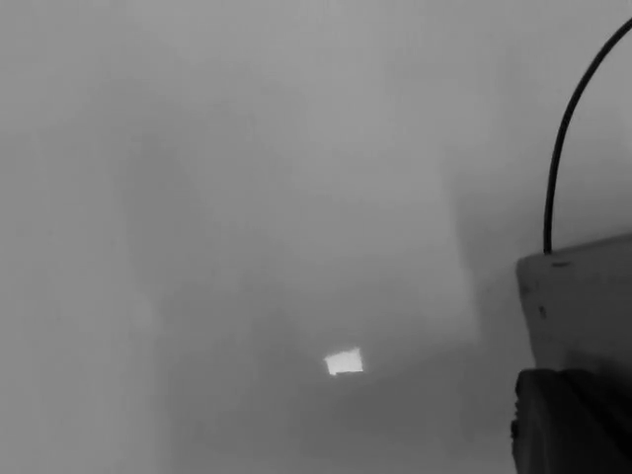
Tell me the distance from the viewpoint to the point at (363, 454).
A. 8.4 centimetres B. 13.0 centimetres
B

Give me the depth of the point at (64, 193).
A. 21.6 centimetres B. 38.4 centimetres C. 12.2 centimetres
C

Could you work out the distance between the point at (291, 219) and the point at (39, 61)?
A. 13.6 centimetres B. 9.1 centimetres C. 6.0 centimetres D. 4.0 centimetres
C

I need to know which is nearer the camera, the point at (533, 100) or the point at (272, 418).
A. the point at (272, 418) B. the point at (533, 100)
A

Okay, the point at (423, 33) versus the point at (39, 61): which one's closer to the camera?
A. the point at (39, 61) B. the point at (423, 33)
A

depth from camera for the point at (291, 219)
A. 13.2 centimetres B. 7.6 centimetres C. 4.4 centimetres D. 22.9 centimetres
A

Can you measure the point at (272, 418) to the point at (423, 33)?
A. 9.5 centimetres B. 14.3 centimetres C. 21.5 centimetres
A

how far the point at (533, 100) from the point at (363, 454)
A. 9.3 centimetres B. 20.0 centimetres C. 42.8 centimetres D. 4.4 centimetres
A

